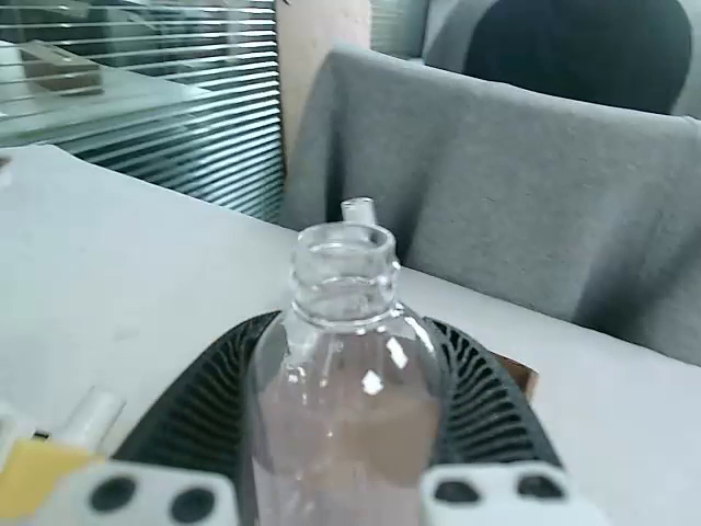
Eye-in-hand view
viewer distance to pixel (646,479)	330 mm.
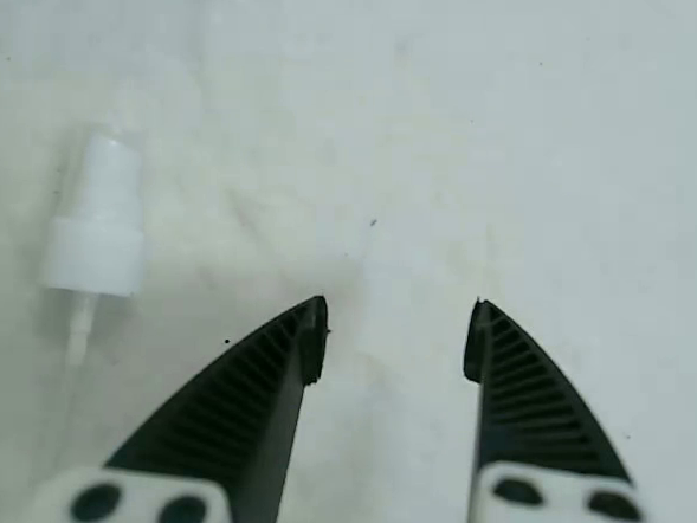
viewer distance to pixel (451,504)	169 mm.
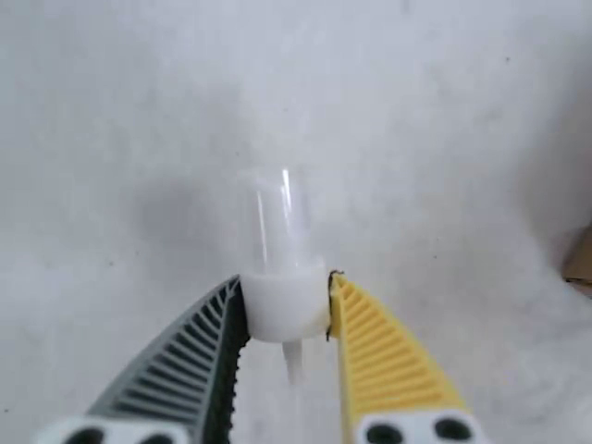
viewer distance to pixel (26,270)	133 mm.
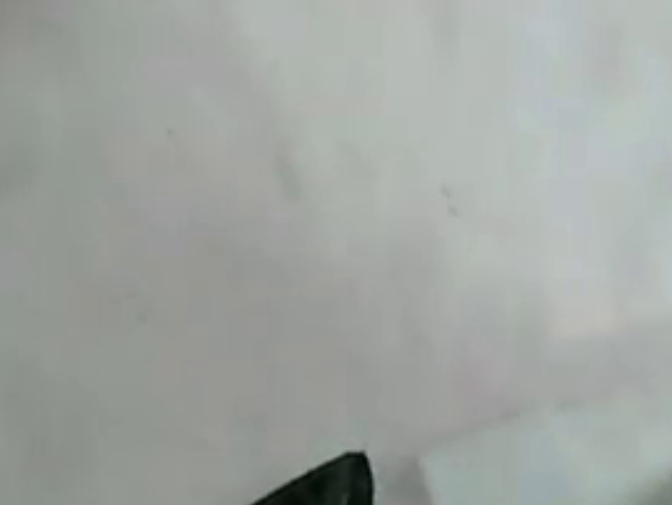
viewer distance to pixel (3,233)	161 mm.
